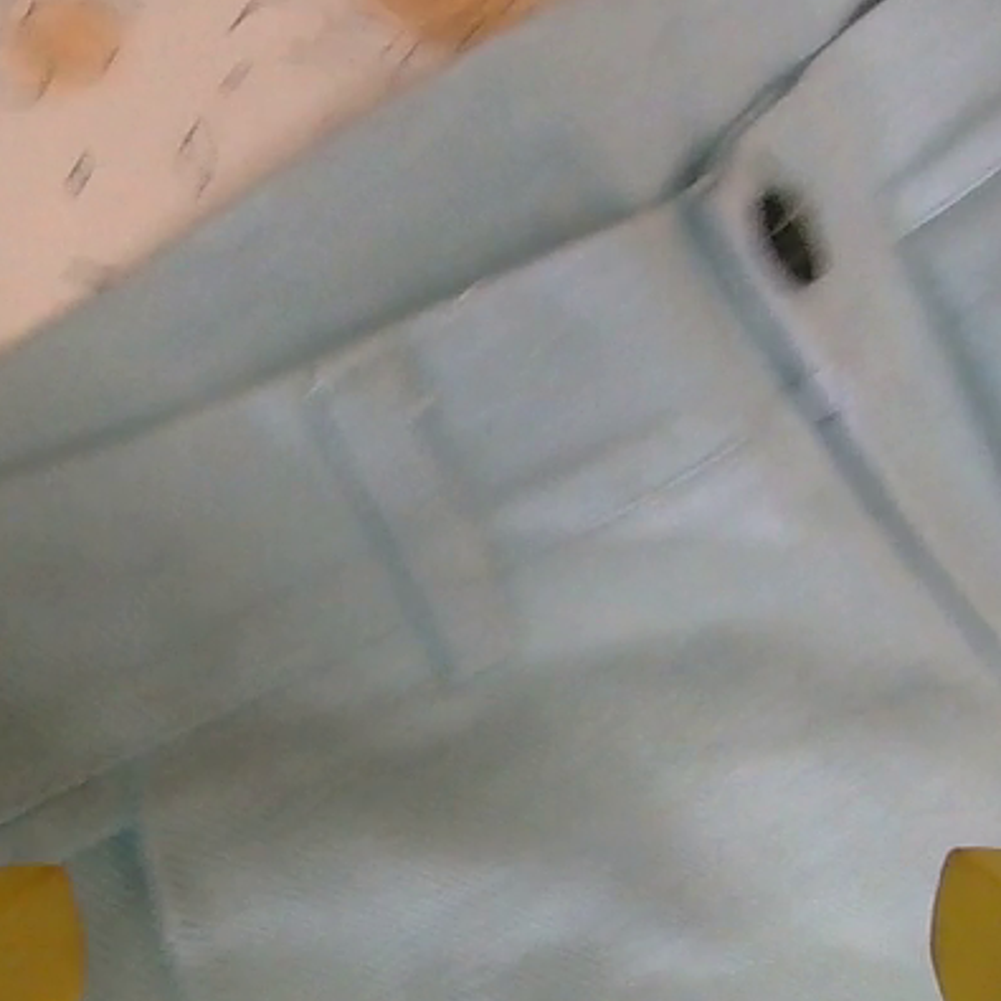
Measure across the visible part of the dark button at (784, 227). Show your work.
Physical span ≈ 2.1 cm
Edge pixels: (765, 188), (812, 283)
Span in the image = √((812 − 765)² + (283 − 188)²) = 106 px
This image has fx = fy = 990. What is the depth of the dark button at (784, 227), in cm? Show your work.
Depth = focal length × physical span / span in the image = 990 × 2.1 / 106 = 19.6 cm
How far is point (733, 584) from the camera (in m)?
0.181
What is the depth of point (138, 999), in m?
0.135
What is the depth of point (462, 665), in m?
0.159
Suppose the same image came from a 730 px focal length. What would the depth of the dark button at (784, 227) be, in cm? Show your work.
Depth = focal length × physical span / span in the image = 730 × 2.1 / 106 = 14.5 cm
